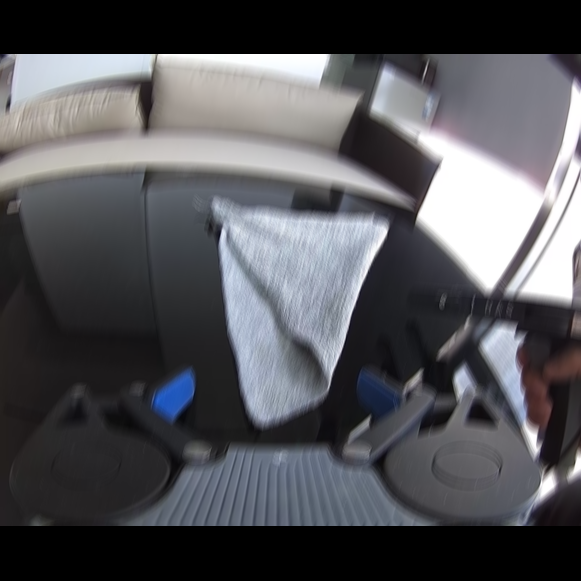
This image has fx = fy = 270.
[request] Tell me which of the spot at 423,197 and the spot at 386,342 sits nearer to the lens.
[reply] The spot at 386,342.
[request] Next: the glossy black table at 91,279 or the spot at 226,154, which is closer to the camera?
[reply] The glossy black table at 91,279.
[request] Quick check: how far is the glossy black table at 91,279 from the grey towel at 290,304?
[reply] 187 millimetres.
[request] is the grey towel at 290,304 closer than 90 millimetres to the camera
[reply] No.
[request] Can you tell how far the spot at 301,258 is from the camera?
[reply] 276 millimetres.
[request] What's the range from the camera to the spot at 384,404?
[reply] 112 millimetres.
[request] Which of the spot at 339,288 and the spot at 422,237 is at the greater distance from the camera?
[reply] The spot at 422,237.
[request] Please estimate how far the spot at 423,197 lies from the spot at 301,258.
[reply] 824 millimetres.
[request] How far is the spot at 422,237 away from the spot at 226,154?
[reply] 602 millimetres.
